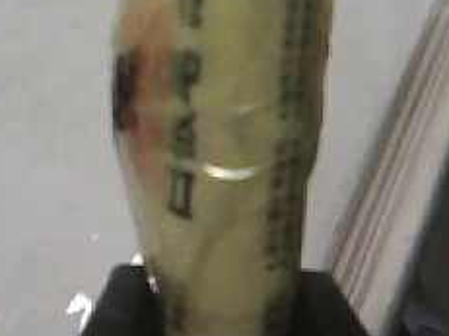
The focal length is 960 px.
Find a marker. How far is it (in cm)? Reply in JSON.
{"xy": [220, 33], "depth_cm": 8.4}
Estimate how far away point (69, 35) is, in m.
0.212
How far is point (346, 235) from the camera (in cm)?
21.6
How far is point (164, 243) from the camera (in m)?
0.093
